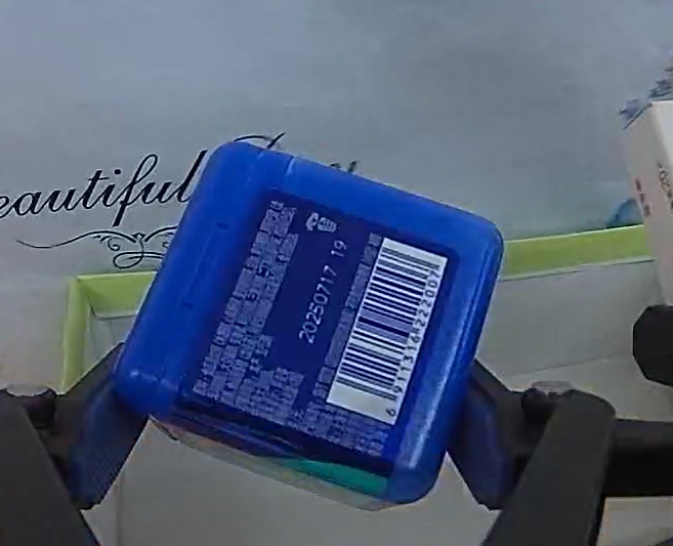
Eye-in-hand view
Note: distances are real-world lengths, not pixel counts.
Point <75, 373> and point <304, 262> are 16.8 centimeters apart.
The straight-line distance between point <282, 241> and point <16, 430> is 5.4 centimeters.
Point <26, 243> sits 28.8 centimeters from the camera.
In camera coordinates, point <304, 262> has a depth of 12.4 centimeters.
